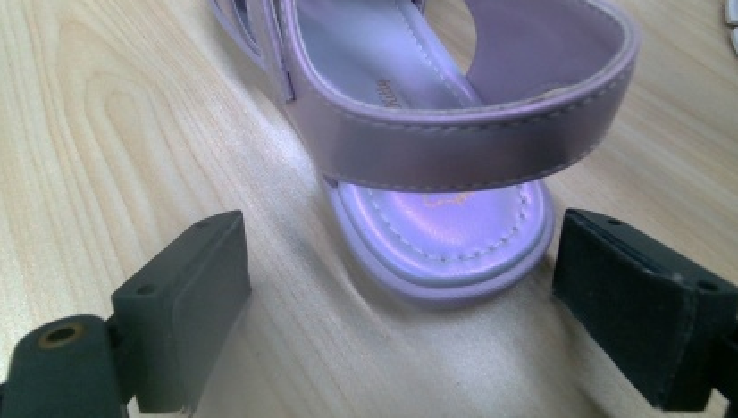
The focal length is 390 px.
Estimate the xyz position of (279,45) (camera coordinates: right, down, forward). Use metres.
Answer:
(-0.015, -0.028, 0.065)

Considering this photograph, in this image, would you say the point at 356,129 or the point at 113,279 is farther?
the point at 113,279

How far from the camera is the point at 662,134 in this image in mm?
124

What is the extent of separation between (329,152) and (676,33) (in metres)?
0.159

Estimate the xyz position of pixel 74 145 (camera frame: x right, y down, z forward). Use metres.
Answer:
(-0.095, -0.021, 0.124)

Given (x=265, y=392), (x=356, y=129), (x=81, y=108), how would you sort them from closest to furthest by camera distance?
(x=356, y=129), (x=265, y=392), (x=81, y=108)

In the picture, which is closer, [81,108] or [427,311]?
[427,311]

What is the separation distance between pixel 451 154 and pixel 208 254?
0.153 feet

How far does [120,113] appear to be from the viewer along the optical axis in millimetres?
131

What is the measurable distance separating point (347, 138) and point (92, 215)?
9.3 centimetres

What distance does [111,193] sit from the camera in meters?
0.115

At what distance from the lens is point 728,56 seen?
0.141m

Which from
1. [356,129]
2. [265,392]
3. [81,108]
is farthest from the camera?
[81,108]

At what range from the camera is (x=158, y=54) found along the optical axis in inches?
5.77

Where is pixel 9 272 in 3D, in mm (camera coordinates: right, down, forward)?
(-96, 17, 103)

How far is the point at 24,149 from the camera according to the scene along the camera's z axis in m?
0.124

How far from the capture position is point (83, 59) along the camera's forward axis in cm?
14.6

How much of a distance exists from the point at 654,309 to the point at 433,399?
0.048 meters

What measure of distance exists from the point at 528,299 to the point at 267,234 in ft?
0.233

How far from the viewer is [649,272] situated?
0.205 ft

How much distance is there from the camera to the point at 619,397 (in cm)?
8.7

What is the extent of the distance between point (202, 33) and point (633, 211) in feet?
0.536
